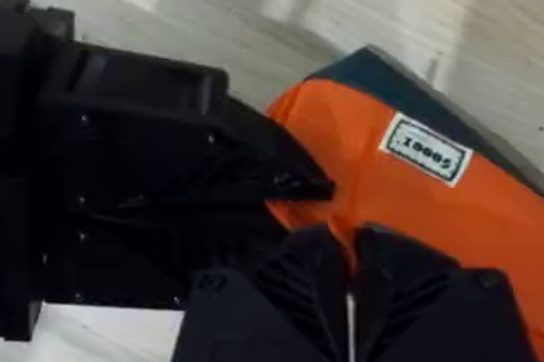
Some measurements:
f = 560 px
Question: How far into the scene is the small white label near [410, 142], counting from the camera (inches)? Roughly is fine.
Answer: 9 inches

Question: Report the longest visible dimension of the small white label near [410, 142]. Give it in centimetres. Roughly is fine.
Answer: 4 centimetres

